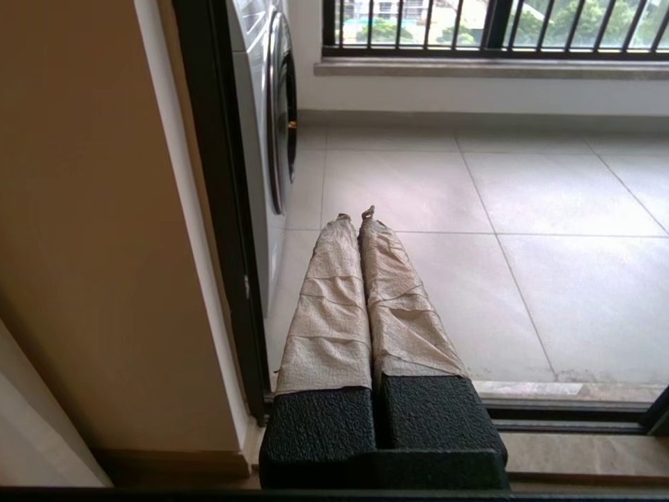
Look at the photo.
Query: What's the depth of the point at (195, 252) in this frame in cm? Roughly is fine. Don't use digits.
Result: Fifty-eight centimetres
Query: Would you say the point at (205, 464) sits under 37 centimetres away from the camera?
Result: No
Query: How far does the camera sit from the point at (234, 461) in cm? Roughly is fine. Don't use digits.
Result: Ninety-one centimetres
Query: Where along the depth axis is the point at (50, 146), counting from the camera in cm? Roughly is fine. Don't use digits.
Result: Forty-eight centimetres
Query: In terms of distance to the camera, which is greater: the point at (97, 378) or the point at (31, 288)?
Result: The point at (97, 378)
